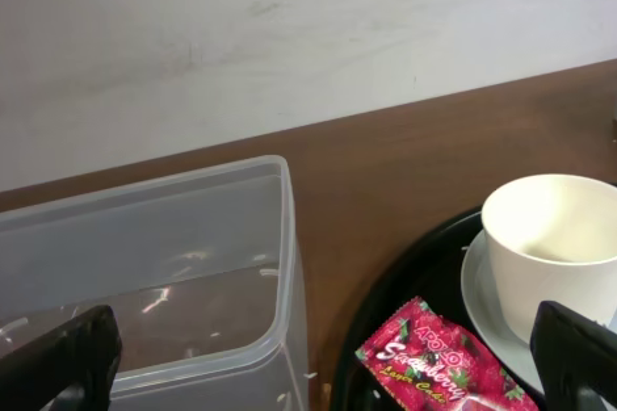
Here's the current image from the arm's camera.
The wrapper at (440, 359) is to the right of the end effector, true? Answer: yep
Forward gap along the approach axis between gripper tips and the wrapper at (440, 359)? Answer: 0.106 m
